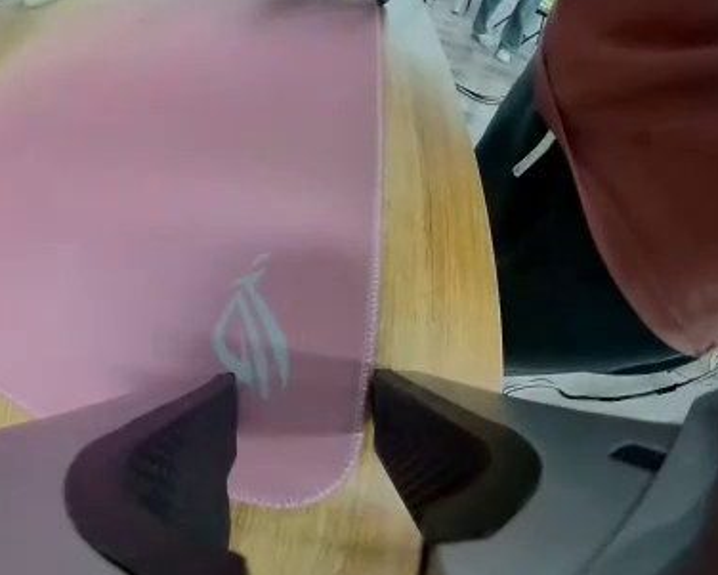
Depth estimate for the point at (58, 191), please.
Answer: approximately 4.1 inches
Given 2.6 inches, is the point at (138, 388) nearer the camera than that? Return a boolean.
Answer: false
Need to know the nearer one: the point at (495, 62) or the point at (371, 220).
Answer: the point at (371, 220)
